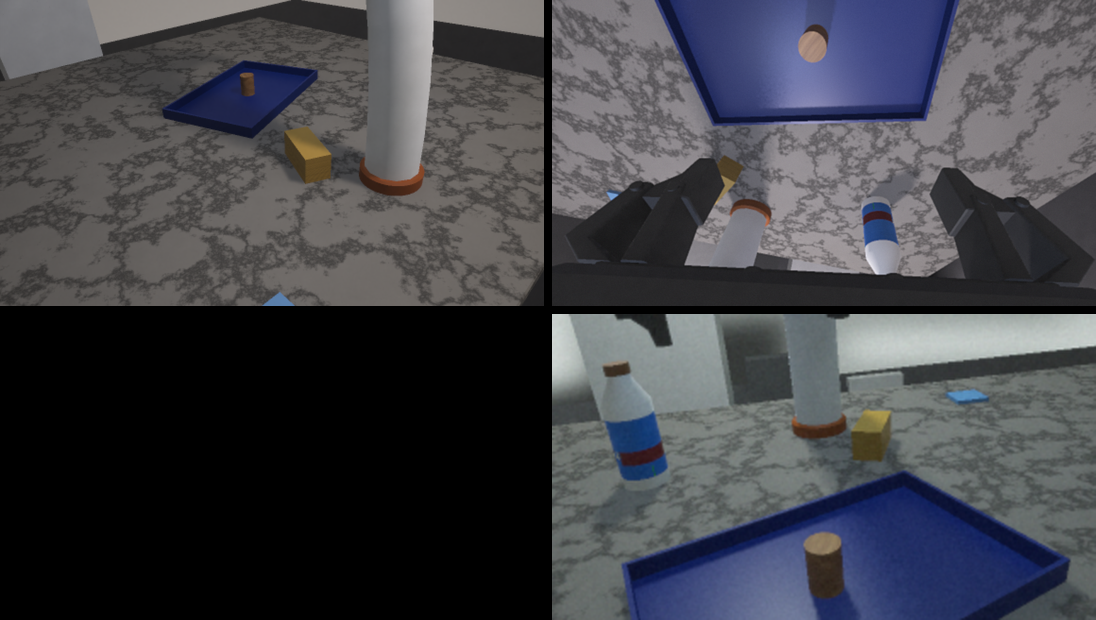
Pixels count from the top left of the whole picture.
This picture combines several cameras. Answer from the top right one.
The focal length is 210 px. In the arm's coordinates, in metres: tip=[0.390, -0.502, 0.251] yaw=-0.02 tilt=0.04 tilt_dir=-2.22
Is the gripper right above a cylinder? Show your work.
Cylinder: pixel (813, 43)
Where the gripper would land: (835, 58)
Error right in the picture ≈ -0.022 m
Error up in the picture ≈ 0.025 m
Picture right, in the arm's axes = (cos(yaw), sin(yaw)) = (cos(-0.02), sin(-0.02)) = (1.000, -0.020)
Picture up, in the arm's axes = (-sin(yaw), cos(yaw)) = (0.020, 1.000)
Move = error right · picture right + error up · picture up = -0.022 · (1.000, -0.020) + 0.025 · (0.020, 1.000) = (-0.021, 0.025) m
New position = tip + move = (0.390, -0.502) + (-0.021, 0.025) = (0.369, -0.477) m
Distance to move = √((-0.021)² + 0.025²) = 0.033 m
Lined up (within 0.02 m)? 0.033 ≥ 0.02, so no
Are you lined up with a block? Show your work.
Block: pixel (728, 173)
Where the gripper would land: (835, 58)
Error right in the picture ≈ -0.174 m
Error up in the picture ≈ -0.189 m
Picture right, in the arm's axes = (cos(yaw), sin(yaw)) = (cos(-0.02), sin(-0.02)) = (1.000, -0.020)
Picture up, in the arm's axes = (-sin(yaw), cos(yaw)) = (0.020, 1.000)
Move = error right · picture right + error up · picture up = -0.174 · (1.000, -0.020) + (-0.189) · (0.020, 1.000) = (-0.178, -0.186) m
New position = tip + move = (0.390, -0.502) + (-0.178, -0.186) = (0.212, -0.688) m
Distance to move = √((-0.178)² + (-0.186)²) = 0.257 m
Lined up (within 0.02 m)? 0.257 ≥ 0.02, so no
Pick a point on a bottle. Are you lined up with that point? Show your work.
Bottle: pixel (880, 235)
Where the gripper would land: (835, 58)
Error right in the picture ≈ 0.094 m
Error up in the picture ≈ -0.263 m
Picture right, in the arm's axes = (cos(yaw), sin(yaw)) = (cos(-0.02), sin(-0.02)) = (1.000, -0.020)
Picture up, in the arm's axes = (-sin(yaw), cos(yaw)) = (0.020, 1.000)
Move = error right · picture right + error up · picture up = 0.094 · (1.000, -0.020) + (-0.263) · (0.020, 1.000) = (0.089, -0.265) m
New position = tip + move = (0.390, -0.502) + (0.089, -0.265) = (0.479, -0.767) m
Distance to move = √(0.089² + (-0.265)²) = 0.280 m
Lined up (within 0.02 m)? 0.280 ≥ 0.02, so no
